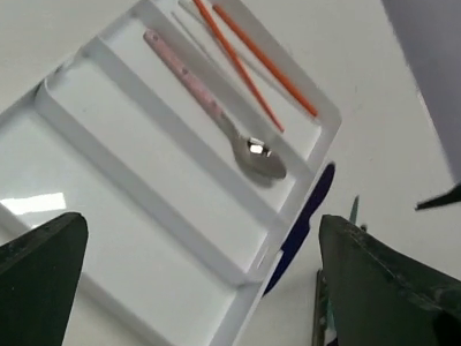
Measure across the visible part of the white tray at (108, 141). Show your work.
Physical span: about 28.0 cm
Edges: (66, 62), (283, 239)
Span in pixels = sqrt((283 - 66)^2 + (239 - 62)^2) = 280 px
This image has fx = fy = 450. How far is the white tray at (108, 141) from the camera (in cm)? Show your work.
Distance = focal length * physical span / span in pixels = 450 * 28.0 / 280 = 45.0 cm
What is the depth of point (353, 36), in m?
0.704
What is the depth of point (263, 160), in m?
0.496
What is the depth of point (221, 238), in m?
0.454
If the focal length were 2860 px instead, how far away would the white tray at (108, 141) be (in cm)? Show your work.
Distance = focal length * physical span / span in pixels = 2860 * 28.0 / 280 = 286.0 cm
